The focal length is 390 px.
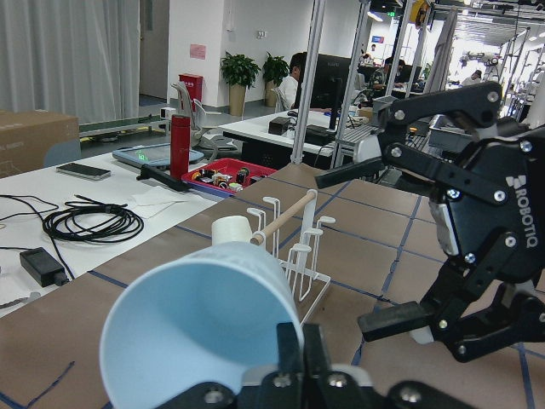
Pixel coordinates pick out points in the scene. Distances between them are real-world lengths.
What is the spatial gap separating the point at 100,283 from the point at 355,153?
0.599 metres

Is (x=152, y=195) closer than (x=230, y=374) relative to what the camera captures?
No

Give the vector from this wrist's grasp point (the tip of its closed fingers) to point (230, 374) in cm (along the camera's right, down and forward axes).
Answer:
(-3.4, 2.4, 3.1)

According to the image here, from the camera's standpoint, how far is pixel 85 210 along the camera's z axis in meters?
1.064

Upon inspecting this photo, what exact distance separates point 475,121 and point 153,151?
1465 millimetres

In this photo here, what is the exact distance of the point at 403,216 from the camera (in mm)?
1152

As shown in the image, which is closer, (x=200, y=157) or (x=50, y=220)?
(x=50, y=220)

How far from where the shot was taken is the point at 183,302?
0.663 ft

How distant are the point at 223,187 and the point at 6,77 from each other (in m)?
3.018

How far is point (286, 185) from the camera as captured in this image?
1.270 m

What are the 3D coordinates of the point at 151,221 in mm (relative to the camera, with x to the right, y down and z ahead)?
(-335, 43, 1073)

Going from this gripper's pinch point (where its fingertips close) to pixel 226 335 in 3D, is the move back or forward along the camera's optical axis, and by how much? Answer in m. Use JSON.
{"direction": "forward", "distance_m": 0.054}

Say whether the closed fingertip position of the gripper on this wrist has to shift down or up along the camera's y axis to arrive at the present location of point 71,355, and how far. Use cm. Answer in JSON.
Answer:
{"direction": "down", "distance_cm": 14.2}

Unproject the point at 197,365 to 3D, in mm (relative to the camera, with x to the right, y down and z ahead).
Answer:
(-37, 77, 190)

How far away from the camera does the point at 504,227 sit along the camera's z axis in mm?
212

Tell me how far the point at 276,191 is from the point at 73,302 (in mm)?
696

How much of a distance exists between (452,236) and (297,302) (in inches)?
20.31

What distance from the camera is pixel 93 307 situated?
2.034ft

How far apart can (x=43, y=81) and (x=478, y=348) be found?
4.166 metres

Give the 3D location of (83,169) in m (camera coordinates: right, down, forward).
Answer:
(-0.644, -0.122, 1.332)

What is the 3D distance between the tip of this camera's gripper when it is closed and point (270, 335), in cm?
5.0

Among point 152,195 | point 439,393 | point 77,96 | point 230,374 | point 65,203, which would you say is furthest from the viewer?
point 77,96

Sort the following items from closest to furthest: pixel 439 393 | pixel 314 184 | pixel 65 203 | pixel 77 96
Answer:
pixel 439 393 → pixel 65 203 → pixel 314 184 → pixel 77 96

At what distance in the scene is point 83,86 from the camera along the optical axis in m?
3.905

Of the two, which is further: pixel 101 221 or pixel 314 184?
pixel 314 184

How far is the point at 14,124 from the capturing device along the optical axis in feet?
8.780

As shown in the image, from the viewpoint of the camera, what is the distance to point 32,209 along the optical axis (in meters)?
1.049
